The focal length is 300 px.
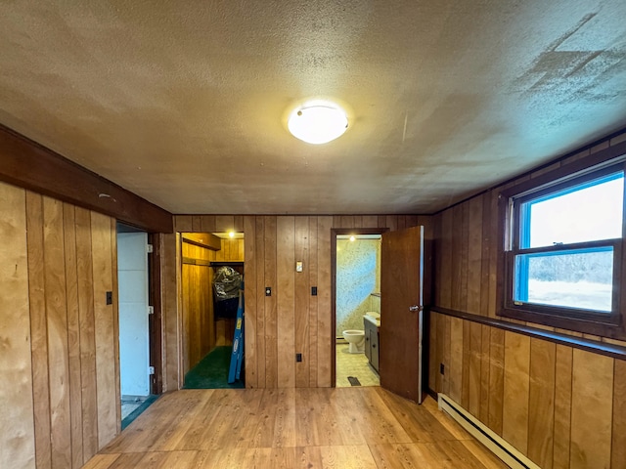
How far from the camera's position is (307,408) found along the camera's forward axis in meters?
2.99

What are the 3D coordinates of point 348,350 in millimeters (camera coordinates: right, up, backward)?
(598, -1942, -4988)

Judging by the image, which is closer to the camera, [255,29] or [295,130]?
[255,29]

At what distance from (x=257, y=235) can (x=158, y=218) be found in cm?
108

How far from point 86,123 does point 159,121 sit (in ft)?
1.10

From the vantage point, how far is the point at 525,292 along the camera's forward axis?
7.14 feet

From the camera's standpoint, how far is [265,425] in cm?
267

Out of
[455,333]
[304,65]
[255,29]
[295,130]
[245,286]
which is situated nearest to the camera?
[255,29]

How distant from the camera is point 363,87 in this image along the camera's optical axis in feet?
3.48

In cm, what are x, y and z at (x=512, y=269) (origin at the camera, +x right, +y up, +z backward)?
(151, -26, -227)

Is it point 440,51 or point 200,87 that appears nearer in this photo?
point 440,51

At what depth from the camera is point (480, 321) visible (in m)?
2.39

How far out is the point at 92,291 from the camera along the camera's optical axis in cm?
217

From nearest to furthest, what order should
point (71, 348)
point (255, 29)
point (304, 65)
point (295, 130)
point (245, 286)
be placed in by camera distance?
point (255, 29), point (304, 65), point (295, 130), point (71, 348), point (245, 286)

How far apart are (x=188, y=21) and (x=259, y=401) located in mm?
3350

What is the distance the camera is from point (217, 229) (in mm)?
3607

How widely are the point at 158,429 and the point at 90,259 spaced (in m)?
1.62

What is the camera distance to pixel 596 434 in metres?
1.50

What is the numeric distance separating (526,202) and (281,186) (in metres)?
1.85

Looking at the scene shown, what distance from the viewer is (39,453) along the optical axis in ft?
5.53

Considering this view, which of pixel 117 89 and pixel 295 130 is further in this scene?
pixel 295 130

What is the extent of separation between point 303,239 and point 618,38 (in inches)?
118

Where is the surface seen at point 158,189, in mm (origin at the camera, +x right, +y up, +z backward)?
(-1275, 377, -2465)
